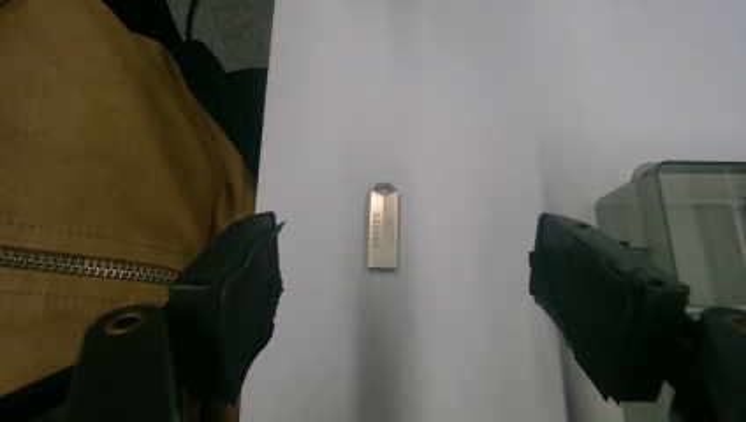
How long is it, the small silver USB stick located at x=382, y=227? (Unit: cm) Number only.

3.8

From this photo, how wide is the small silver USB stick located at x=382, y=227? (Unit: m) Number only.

0.013

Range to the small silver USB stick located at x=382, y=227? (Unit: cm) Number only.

16.7

